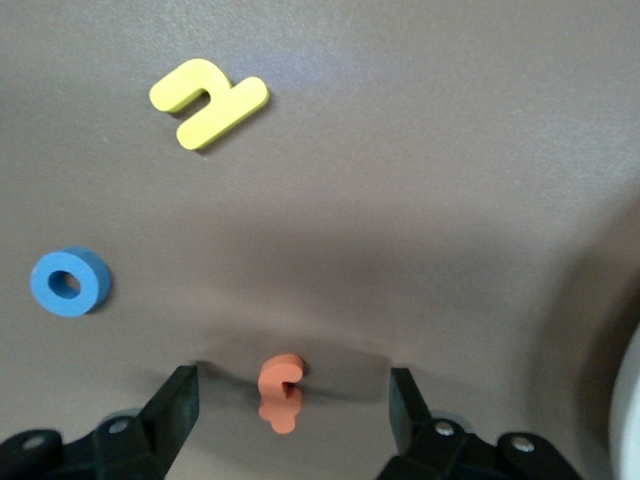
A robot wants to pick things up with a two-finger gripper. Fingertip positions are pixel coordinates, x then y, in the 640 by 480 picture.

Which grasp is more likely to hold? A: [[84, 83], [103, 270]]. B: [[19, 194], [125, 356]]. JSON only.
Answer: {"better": "B", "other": "slips"}

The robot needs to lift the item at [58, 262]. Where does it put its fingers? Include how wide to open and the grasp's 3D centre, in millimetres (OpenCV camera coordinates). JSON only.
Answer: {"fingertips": [[38, 223], [108, 331]], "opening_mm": 47, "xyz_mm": [-93, 14, 144]}

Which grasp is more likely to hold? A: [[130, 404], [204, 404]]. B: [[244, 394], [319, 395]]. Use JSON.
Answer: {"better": "B", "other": "misses"}

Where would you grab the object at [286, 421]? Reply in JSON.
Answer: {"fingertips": [[233, 390], [328, 393]]}

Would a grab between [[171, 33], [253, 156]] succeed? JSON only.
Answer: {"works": true}

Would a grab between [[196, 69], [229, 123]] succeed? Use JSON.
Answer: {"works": false, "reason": "too_narrow"}

